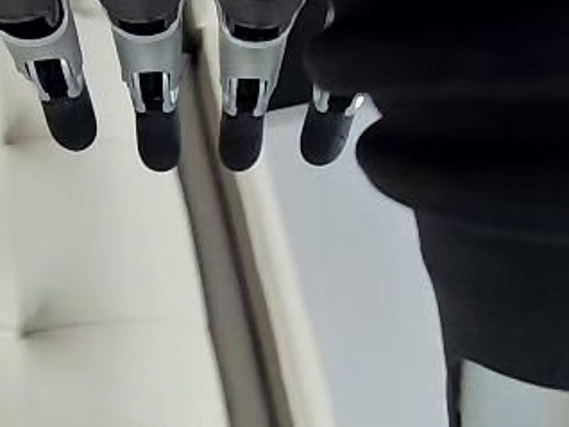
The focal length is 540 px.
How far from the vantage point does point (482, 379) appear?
0.237 ft

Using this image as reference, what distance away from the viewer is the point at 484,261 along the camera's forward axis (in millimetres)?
63

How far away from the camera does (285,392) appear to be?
1.922 feet

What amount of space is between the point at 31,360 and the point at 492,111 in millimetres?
463

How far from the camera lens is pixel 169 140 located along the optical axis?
0.186m

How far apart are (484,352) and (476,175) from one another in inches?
0.99

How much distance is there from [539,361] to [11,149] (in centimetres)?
56.2

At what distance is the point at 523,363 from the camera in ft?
0.220

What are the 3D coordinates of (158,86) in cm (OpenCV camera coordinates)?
(-3.8, -3.8, 16.5)

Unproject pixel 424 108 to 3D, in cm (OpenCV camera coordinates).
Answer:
(1.6, -1.2, 6.1)

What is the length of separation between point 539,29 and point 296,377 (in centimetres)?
58.9

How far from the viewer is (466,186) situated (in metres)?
0.059

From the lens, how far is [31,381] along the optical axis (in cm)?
42.5

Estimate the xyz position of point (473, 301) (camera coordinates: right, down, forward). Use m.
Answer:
(0.023, 0.011, 0.067)

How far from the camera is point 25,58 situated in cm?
14.1

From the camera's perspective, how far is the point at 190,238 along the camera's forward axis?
612mm

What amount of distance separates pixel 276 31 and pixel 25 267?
0.416 meters
